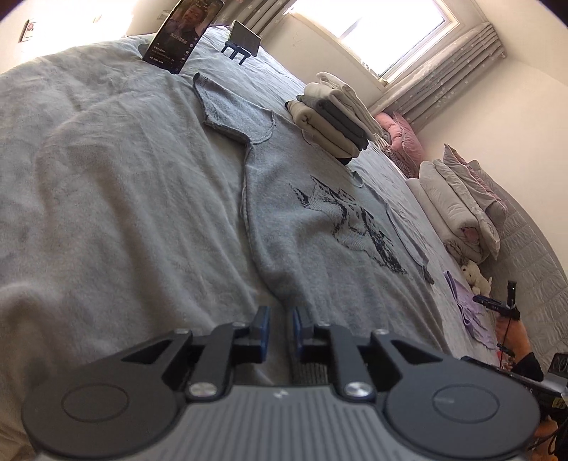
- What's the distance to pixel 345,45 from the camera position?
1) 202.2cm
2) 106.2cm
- 1
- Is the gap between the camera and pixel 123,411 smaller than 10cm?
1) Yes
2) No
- 1
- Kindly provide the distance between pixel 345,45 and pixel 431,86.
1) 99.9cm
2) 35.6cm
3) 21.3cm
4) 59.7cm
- 1
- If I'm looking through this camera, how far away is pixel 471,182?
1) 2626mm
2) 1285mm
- 2
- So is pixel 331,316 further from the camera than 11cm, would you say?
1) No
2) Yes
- 2
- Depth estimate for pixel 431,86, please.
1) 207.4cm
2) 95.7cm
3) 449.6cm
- 1
